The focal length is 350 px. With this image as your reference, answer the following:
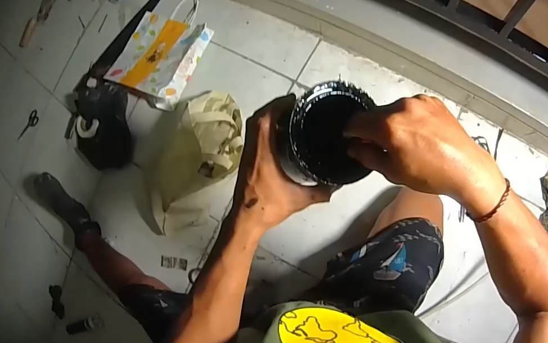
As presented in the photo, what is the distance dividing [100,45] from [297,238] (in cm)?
88.3

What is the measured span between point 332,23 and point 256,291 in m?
0.618

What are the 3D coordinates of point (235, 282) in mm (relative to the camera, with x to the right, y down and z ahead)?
(-44, 120, 364)

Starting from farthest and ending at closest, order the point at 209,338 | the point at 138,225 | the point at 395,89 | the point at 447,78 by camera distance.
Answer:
1. the point at 138,225
2. the point at 395,89
3. the point at 447,78
4. the point at 209,338

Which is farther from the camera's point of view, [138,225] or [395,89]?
[138,225]

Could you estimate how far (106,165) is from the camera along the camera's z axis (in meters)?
0.952

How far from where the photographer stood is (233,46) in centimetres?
88.8

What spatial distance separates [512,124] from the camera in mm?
670

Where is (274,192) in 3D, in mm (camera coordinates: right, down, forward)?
(0, 21, 347)

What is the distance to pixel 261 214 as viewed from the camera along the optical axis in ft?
1.159

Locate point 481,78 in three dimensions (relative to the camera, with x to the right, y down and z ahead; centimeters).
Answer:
(43.1, -19.3, 61.5)

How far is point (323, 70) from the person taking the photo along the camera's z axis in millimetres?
830

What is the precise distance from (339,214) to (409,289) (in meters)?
0.283

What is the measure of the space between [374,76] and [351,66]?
0.204 feet

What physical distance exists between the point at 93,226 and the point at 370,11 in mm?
909

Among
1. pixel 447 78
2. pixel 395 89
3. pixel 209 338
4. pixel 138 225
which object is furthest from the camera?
pixel 138 225

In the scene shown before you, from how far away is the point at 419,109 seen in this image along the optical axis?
0.240 m

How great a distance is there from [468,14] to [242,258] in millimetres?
545

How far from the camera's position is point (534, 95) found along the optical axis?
1.877ft

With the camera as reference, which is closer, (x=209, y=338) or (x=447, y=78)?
(x=209, y=338)

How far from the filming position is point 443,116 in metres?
0.243

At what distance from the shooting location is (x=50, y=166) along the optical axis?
3.386 ft
